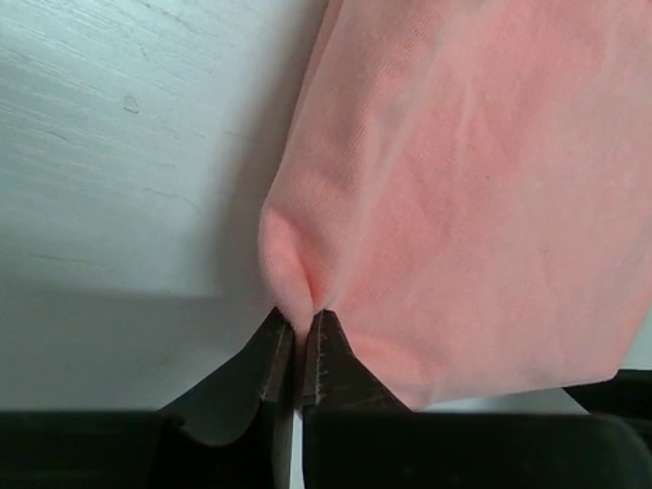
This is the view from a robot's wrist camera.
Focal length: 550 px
Q: Looking at this photo, what's the depth of the pink shirt at pixel (503, 155)?
A: 18.7 cm
Q: Based on this photo, what's the distance between the spot at pixel (277, 319) and the pink shirt at pixel (503, 155)?
A: 10.3 cm
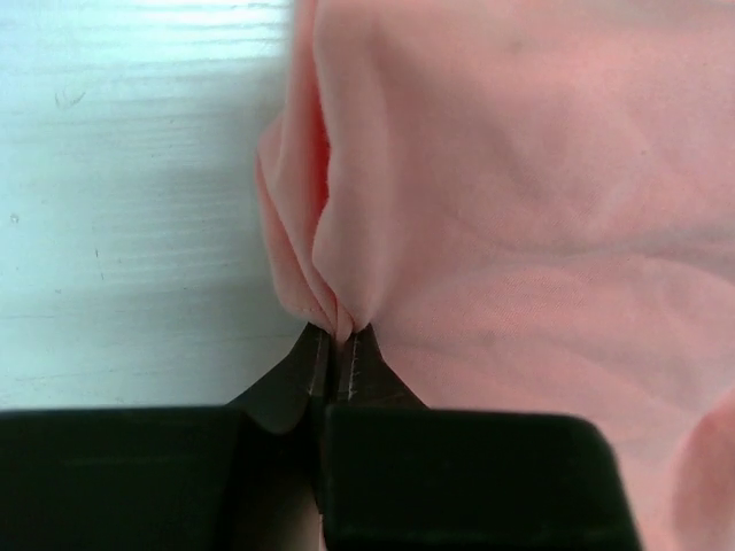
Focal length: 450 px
Q: Looking at this photo, what's the depth of the pink cloth at pixel (333, 264)?
A: 13.2 cm
Q: Based on this photo, what's the distance between the pink cloth at pixel (333, 264) and the spot at pixel (94, 53)?
A: 8.0 cm
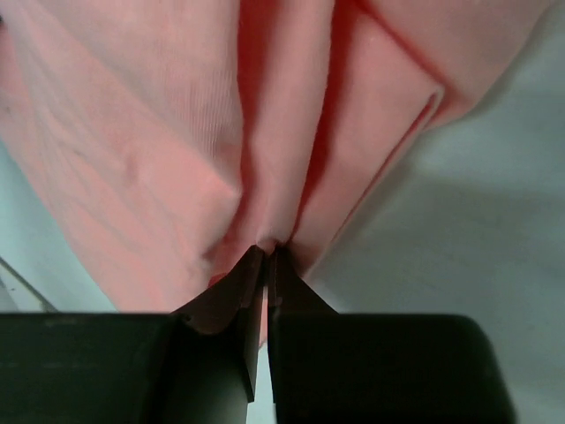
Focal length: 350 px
Q: Looking at this photo, what's the depth of the cloth at pixel (177, 132)?
A: 15.0 cm
Q: Based on this photo, what's the distance between the spot at pixel (264, 125) and the cloth at pixel (177, 132)?
A: 5.0 cm
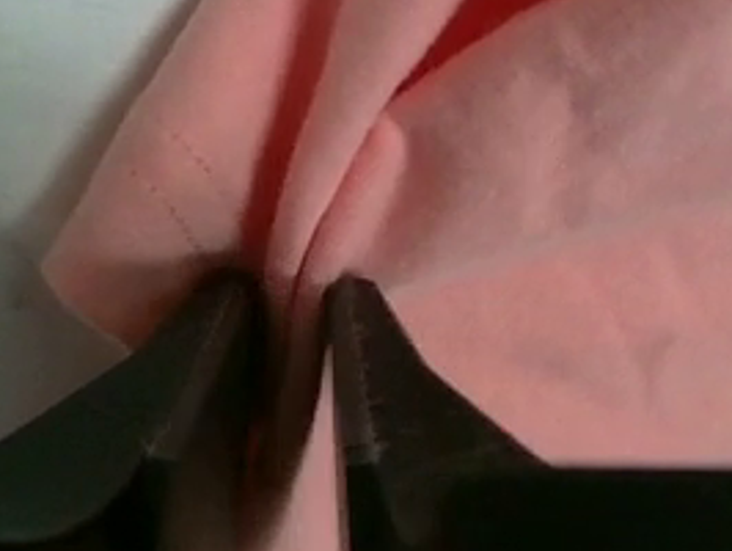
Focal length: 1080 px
Q: Looking at this photo, what's the depth of the cloth at pixel (703, 84)?
A: 15.0 cm
Q: Based on this photo, what's the distance between the spot at pixel (185, 296) and the cloth at pixel (703, 84)?
A: 7.7 cm
